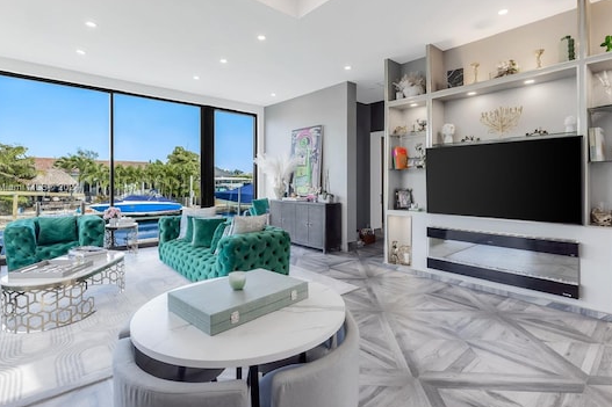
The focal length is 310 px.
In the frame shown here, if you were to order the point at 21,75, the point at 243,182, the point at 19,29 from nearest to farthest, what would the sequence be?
1. the point at 19,29
2. the point at 21,75
3. the point at 243,182

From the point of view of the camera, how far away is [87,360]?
2206 millimetres

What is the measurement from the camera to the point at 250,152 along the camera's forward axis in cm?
729

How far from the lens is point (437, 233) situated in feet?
13.3

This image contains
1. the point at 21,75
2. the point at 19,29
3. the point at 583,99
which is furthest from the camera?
the point at 21,75

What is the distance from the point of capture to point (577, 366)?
7.09 ft

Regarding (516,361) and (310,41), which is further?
(310,41)

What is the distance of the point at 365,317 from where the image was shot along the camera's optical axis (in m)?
2.92

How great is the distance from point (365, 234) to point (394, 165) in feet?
6.31

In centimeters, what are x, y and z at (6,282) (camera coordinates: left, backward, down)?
(246, -257, 64)

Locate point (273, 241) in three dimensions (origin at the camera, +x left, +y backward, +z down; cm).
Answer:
(34, -328, 39)

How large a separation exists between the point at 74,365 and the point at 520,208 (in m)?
4.17

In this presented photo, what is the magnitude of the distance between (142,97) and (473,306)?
20.3ft

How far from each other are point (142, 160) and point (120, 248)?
5.40ft

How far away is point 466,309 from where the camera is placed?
3.13m

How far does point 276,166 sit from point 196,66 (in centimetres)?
242

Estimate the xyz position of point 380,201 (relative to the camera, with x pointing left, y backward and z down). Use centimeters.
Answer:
(-164, -690, -7)

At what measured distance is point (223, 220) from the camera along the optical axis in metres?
4.05

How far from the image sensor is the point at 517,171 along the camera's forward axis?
11.1ft

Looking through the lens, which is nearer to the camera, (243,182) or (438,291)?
(438,291)

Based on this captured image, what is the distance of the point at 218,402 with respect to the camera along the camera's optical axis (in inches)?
40.5

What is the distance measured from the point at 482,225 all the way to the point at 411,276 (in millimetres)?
1089

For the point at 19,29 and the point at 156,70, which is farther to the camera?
the point at 156,70
